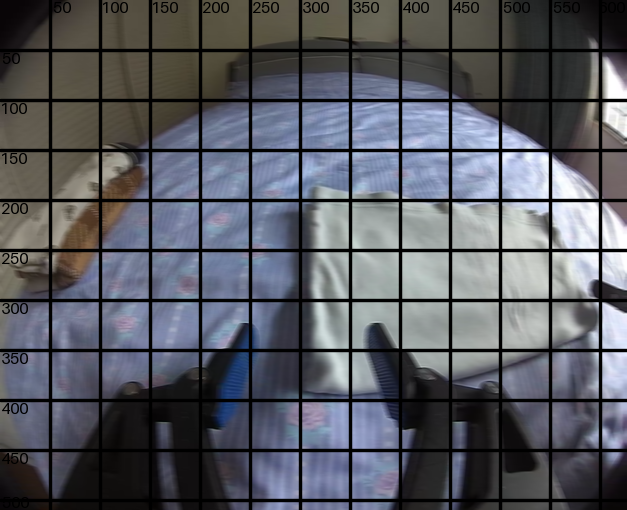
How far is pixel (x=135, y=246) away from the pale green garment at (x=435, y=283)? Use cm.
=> 31
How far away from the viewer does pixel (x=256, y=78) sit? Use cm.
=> 129
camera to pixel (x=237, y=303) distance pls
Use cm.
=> 17
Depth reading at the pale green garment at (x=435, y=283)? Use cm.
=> 17
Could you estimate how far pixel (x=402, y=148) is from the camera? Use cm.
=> 33
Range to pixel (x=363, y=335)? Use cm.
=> 15
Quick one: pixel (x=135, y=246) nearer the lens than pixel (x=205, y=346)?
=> No.
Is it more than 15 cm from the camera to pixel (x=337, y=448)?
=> No.
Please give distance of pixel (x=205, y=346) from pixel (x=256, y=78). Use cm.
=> 182
